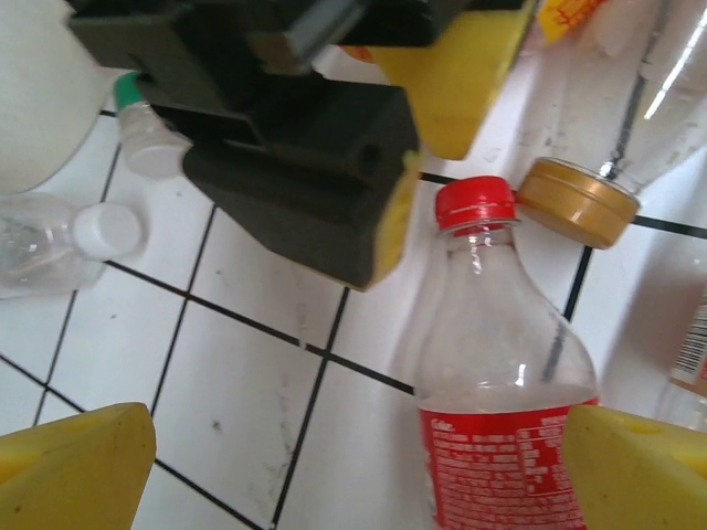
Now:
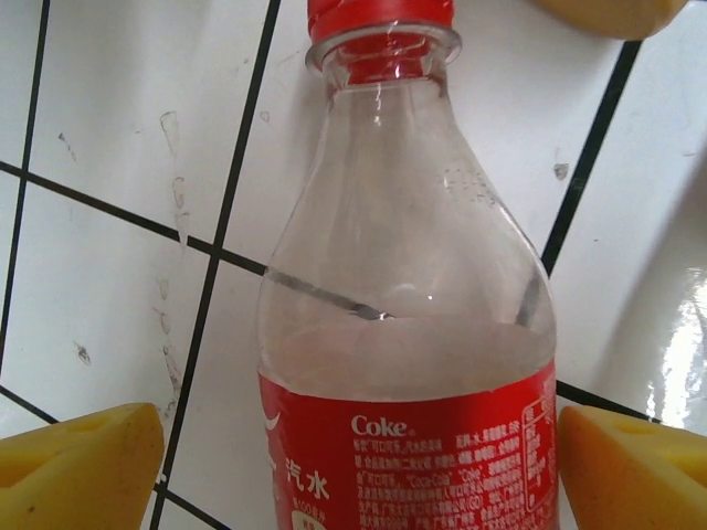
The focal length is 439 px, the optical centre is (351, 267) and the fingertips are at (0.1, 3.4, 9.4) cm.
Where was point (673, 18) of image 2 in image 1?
[612, 245]
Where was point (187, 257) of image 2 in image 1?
[304, 358]
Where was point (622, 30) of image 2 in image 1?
[582, 241]
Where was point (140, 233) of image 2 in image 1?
[269, 339]
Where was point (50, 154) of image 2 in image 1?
[208, 282]
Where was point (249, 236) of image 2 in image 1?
[351, 345]
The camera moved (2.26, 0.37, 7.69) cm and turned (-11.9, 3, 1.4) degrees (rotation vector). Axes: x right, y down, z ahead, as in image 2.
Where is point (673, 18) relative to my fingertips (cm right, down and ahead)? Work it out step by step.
Same point in image 1: (612, 245)
Lens distortion: small
Without the rotation = (612, 245) rotated by (11.9, -3, -1.4) degrees = (588, 147)
Disparity in y = 147 − 18 = 129 px
Pixels from centre = 147 − 267 = -120 px
Depth = (focal length × move down − pixels from centre × move ahead) / disparity = (439 × 0.37 − (-120) × 7.69) / 129 = (162.43 − (-922.8)) / 129 = 1085.23 / 129 = 8.4 cm
Right of the camera = (x − centre x) × depth / focal length = (673 − 351) × 8.4 / 439 = 6.2 cm
Down from the camera = (y − centre y) × depth / focal length = (18 − 267) × 8.4 / 439 = -4.8 cm
From the fingertips = (right, down, depth) − fingertips = (6.2, -4.8, 8.4) − (0.1, 3.4, 9.4) = (6.1, -8.2, -1.0) cm
Would the fingertips close on that exact spot? no
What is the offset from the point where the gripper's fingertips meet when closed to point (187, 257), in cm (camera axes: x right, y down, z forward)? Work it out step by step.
Same point in image 1: (304, 358)
Lens distortion: small
Without the rotation = (304, 358) rotated by (11.9, -3, -1.4) degrees = (283, 267)
Disparity in x = 283 − 187 = 96 px
Pixels from centre = 283 − 351 = -68 px
Depth = (focal length × move right − pixels from centre × move ahead) / disparity = (439 × 2.26 − (-68) × 7.69) / 96 = (992.14 − (-522.92)) / 96 = 1515.06 / 96 = 15.8 cm
Right of the camera = (x − centre x) × depth / focal length = (187 − 351) × 15.8 / 439 = -5.9 cm
Down from the camera = (y − centre y) × depth / focal length = (257 − 267) × 15.8 / 439 = -0.4 cm
From the fingertips = (right, down, depth) − fingertips = (-5.9, -0.4, 15.8) − (0.1, 3.4, 9.4) = (-6.0, -3.8, 6.4) cm
Would the fingertips close on that exact spot? no
